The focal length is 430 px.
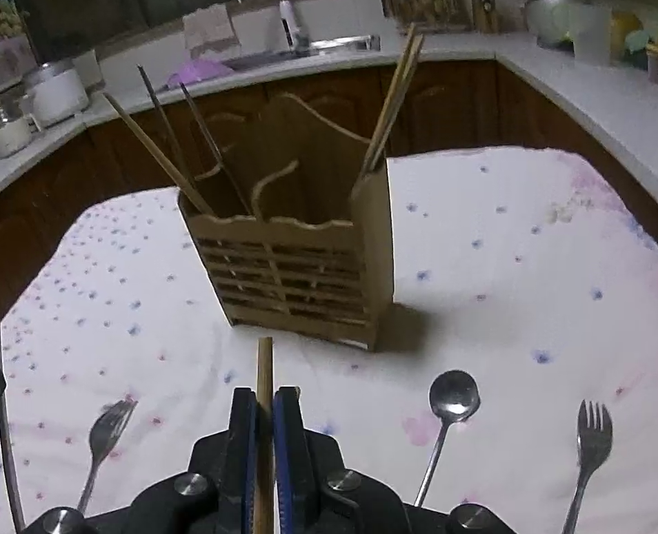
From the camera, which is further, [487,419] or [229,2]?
[229,2]

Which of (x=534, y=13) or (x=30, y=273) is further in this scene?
(x=30, y=273)

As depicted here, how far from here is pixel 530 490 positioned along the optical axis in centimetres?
21.7

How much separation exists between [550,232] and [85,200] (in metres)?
1.478

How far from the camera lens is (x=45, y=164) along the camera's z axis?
116.0cm

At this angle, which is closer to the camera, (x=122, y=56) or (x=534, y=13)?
(x=534, y=13)

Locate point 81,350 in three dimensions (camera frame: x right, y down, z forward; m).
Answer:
(-0.251, 0.085, 0.377)

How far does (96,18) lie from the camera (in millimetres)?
1697

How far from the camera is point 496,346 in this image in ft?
1.032

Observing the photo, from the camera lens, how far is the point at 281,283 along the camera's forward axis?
0.327 m

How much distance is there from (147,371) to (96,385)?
52 millimetres

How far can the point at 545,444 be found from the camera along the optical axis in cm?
24.0

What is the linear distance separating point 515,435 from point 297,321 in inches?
7.62

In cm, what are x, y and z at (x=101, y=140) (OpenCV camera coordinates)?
(-83.1, -49.1, 137.6)

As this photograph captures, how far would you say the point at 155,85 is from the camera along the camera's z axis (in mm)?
1565

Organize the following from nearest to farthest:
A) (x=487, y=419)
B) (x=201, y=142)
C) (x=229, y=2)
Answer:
(x=487, y=419), (x=201, y=142), (x=229, y=2)

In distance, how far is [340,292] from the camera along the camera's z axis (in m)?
0.310

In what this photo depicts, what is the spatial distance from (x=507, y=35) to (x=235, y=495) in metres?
1.656

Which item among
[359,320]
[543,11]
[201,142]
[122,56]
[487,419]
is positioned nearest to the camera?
[487,419]

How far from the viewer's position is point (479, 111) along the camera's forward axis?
3.884 feet

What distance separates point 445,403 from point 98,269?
0.456 m

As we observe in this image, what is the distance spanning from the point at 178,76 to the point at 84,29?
0.951 m

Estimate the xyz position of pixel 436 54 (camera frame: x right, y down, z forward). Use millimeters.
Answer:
(334, -615, 1108)
